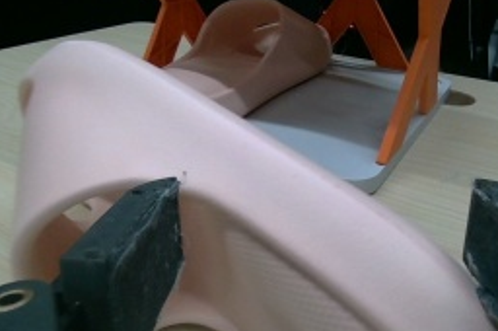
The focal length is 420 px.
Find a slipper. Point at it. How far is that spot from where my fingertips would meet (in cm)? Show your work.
Where the fingertips would meet: pixel (318, 199), depth ≈ 11.2 cm
Slipper: pixel (244, 63), depth ≈ 38.3 cm
Forward = object depth - fingertip depth = 38.3 - 11.2 = 27.1 cm
Right of the fingertips ≈ -4.6 cm
Down from the fingertips ≈ -10.8 cm
Distance = sqrt(forward^2 + right^2 + down^2) = sqrt(27.1^2 + (-4.6)^2 + (-10.8)^2) = 29.5 cm
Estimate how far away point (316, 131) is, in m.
0.33
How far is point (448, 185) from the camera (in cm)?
28.5
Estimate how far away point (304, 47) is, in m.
0.42
